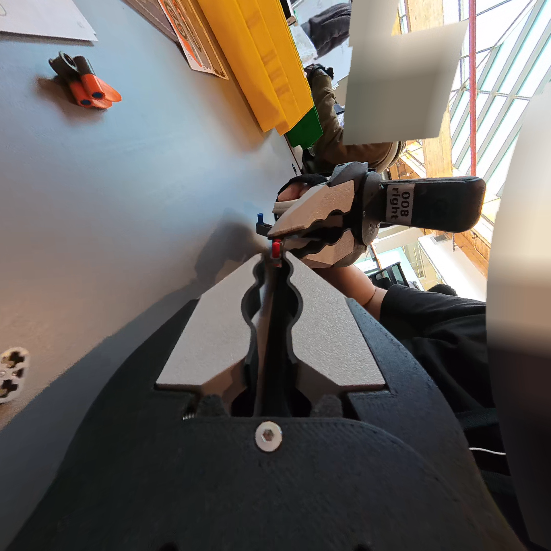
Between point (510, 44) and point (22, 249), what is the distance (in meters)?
8.19

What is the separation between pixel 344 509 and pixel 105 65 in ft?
0.77

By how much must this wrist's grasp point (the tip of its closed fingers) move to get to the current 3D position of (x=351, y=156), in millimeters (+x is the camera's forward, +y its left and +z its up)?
(771, -304, 460)

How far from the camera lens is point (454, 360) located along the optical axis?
29.1 centimetres

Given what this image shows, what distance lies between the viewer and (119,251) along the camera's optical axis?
0.381 feet

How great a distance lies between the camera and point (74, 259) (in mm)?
97

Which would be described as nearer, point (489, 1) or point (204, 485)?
point (204, 485)

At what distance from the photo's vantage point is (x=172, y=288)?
0.14 meters

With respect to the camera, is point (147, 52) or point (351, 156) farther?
point (351, 156)

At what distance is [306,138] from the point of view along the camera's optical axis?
72.4 cm

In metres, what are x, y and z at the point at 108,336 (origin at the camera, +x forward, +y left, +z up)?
(0.100, 0.072, -0.026)

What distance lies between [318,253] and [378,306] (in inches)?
11.81

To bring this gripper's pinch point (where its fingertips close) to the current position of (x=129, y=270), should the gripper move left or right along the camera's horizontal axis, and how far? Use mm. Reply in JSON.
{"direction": "left", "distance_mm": 74}

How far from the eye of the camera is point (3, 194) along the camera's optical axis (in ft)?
0.27

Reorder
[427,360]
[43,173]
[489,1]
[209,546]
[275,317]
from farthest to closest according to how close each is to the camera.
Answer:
[489,1], [427,360], [275,317], [43,173], [209,546]

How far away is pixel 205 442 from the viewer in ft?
0.16

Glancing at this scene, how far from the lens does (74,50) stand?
0.421 ft

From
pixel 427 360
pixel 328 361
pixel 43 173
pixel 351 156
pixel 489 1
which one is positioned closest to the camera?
pixel 328 361

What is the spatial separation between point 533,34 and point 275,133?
753.5 cm

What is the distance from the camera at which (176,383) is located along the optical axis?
0.07 metres

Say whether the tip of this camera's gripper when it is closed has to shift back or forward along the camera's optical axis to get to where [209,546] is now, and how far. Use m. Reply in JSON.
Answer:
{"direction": "back", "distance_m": 0.115}

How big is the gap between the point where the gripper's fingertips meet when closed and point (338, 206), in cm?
7.7

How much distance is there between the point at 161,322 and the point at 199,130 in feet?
0.65

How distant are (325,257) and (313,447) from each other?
0.16 m

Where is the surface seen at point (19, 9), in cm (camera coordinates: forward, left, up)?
(10.6, 11.8, 12.2)

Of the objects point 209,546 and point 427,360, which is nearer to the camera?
point 209,546

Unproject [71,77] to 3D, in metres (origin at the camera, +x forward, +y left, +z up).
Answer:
(0.114, 0.100, 0.097)
